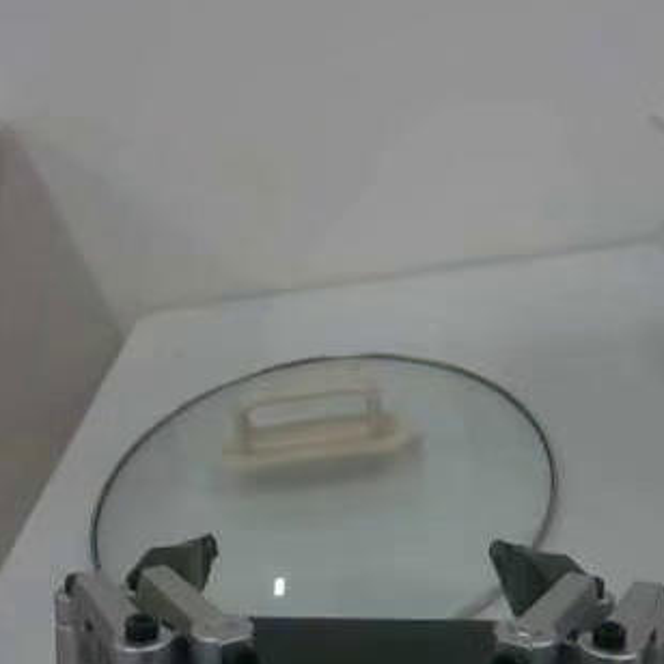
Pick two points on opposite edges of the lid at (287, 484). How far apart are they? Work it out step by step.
Real size ≈ 28.1 cm
Edge pixels: (109, 481), (555, 490)
Size in pixels = √((555 − 109)² + (490 − 481)²) = 446 px
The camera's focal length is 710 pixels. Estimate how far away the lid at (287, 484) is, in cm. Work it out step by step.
Depth = focal length × real size ÷ size in pixels = 710 × 28.1 ÷ 446 = 44.7 cm
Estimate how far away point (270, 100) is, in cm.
60.2
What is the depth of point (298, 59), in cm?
58.6
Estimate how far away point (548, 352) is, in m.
0.52
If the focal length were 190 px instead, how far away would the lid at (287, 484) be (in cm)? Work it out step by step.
Depth = focal length × real size ÷ size in pixels = 190 × 28.1 ÷ 446 = 12.0 cm
